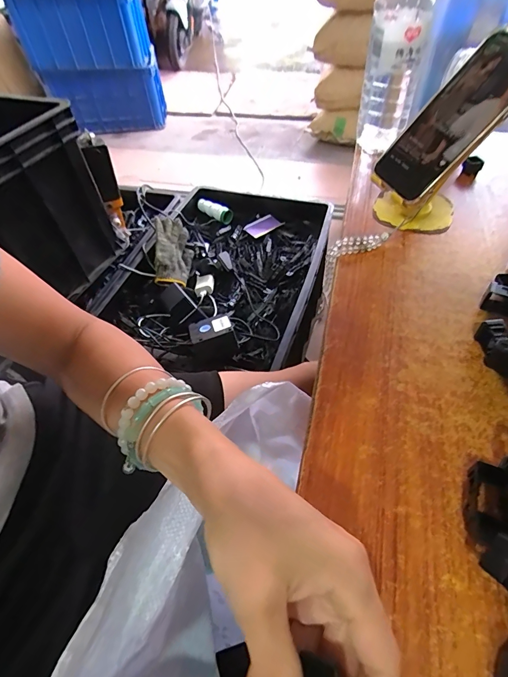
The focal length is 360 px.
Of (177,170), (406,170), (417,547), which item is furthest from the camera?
(177,170)

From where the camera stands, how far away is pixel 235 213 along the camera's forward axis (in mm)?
1049

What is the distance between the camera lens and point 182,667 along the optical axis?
0.342 meters

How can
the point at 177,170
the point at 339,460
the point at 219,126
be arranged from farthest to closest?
the point at 219,126 > the point at 177,170 > the point at 339,460

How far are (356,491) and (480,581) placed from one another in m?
0.081

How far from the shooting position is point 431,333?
0.318 metres

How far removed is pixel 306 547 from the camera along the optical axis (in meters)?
0.156

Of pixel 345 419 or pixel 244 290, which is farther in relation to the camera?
pixel 244 290

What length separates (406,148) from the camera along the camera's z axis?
389mm

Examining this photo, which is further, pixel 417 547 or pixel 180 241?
pixel 180 241

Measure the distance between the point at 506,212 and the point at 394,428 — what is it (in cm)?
33.9

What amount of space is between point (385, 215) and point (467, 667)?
41.0cm

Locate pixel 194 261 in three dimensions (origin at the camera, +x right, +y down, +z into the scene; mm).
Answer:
(-144, -189, 901)

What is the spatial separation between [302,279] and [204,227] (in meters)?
0.346

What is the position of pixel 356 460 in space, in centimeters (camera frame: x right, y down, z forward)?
(7.3, 8.6, 25.4)

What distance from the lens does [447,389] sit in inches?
11.11

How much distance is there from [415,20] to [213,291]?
579 millimetres

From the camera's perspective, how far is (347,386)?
0.291 m

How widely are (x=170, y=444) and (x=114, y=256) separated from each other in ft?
2.430

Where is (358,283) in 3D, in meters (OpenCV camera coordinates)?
(0.106, -0.056, 0.364)

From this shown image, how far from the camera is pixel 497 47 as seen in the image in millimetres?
344

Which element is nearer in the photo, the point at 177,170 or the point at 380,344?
the point at 380,344

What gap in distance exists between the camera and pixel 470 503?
8.68 inches
